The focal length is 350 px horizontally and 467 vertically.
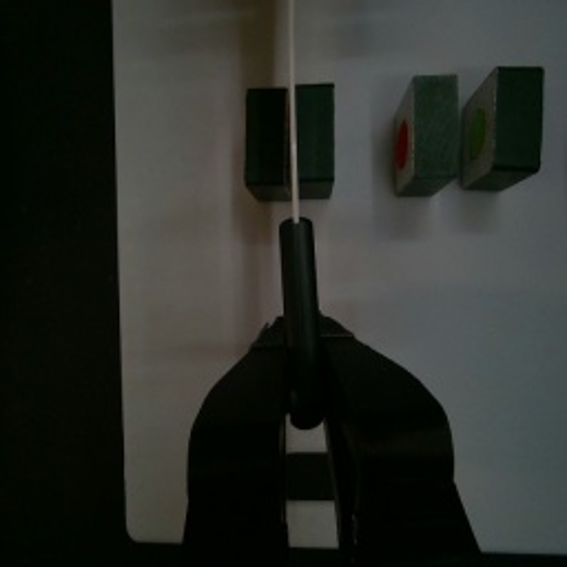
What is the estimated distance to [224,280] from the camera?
0.213 metres

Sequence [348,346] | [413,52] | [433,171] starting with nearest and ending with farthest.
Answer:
1. [348,346]
2. [433,171]
3. [413,52]

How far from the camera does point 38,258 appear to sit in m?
0.223

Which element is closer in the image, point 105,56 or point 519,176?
point 519,176

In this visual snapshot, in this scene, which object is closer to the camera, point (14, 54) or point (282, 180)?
point (282, 180)

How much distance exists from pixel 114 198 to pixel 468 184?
0.214 meters

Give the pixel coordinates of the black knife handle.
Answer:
(295,277)

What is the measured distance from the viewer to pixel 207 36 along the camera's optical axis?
22.2cm

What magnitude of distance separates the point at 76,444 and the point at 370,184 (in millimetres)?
218

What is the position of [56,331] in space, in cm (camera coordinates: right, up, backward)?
(-14.6, -2.4, -22.0)

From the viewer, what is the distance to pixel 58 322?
22.0cm

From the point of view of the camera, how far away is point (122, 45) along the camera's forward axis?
0.227 metres

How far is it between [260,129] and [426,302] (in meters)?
0.120

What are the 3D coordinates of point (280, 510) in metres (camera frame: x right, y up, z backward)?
(-0.001, -0.035, -0.070)

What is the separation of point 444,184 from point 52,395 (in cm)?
25.0

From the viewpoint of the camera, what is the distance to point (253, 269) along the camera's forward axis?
0.212 m

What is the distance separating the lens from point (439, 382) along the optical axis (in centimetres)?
20.1

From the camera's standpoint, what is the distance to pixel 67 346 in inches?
8.63
